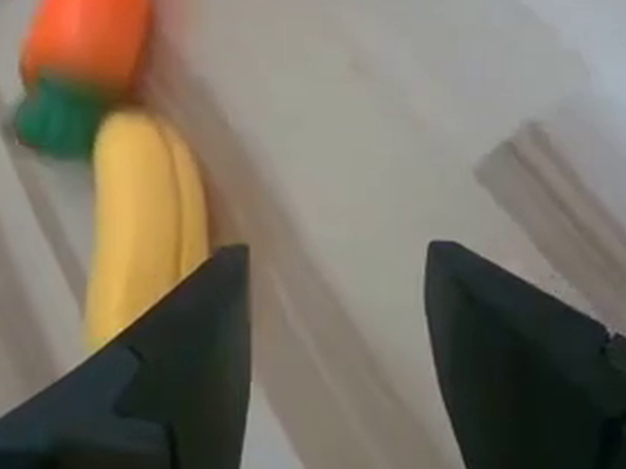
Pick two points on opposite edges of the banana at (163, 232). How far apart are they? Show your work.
True span: about 3.5 cm
Edges: (94, 228), (208, 235)
Span in the image = sqrt((208 - 94)^2 + (235 - 228)^2) = 114 px
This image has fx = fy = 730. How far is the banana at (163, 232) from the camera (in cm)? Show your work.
Distance = focal length * true span / span in the image = 730 * 3.5 / 114 = 22.4 cm
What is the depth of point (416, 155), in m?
0.219
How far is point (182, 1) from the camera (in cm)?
27.4
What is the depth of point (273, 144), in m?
0.241
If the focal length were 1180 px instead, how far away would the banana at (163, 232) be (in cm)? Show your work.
Distance = focal length * true span / span in the image = 1180 * 3.5 / 114 = 36.2 cm
